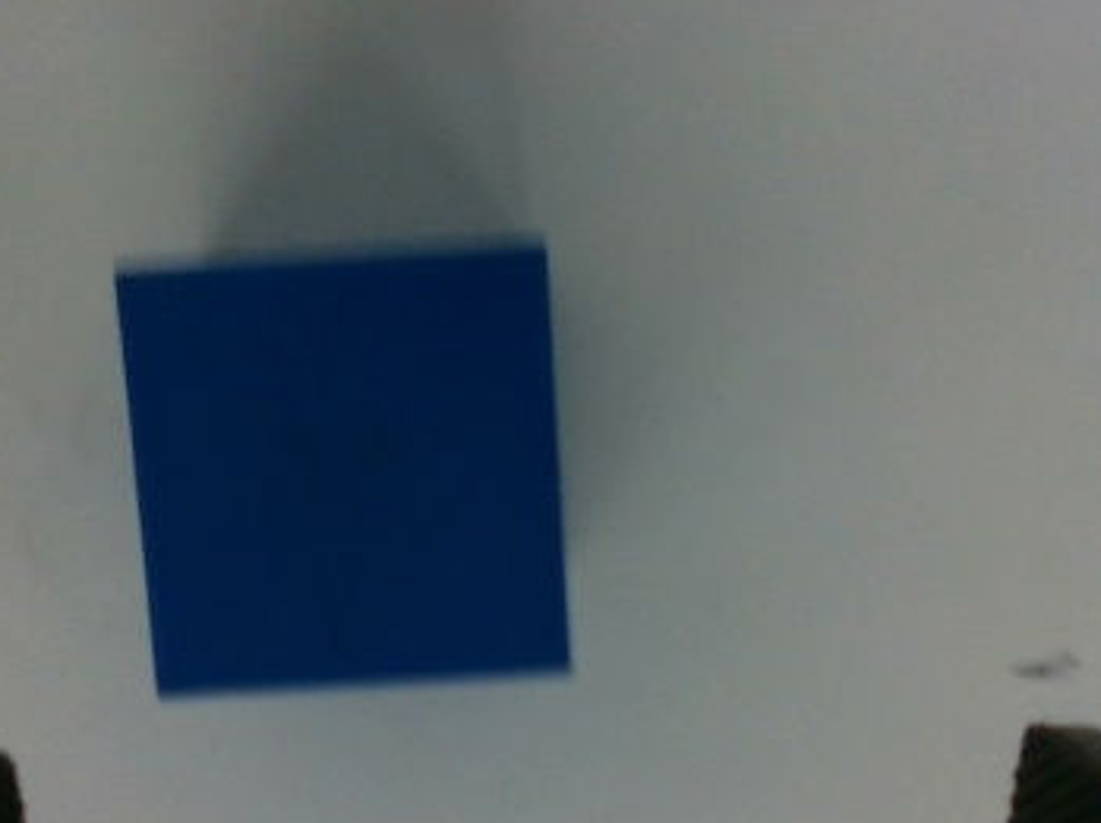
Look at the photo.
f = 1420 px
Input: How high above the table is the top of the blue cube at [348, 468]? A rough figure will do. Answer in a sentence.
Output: Measured up from the table, the highest point of the blue cube at [348, 468] is at 2 inches.
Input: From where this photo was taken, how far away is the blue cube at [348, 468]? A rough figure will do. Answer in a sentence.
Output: The distance from the camera to the blue cube at [348, 468] is 6 inches.
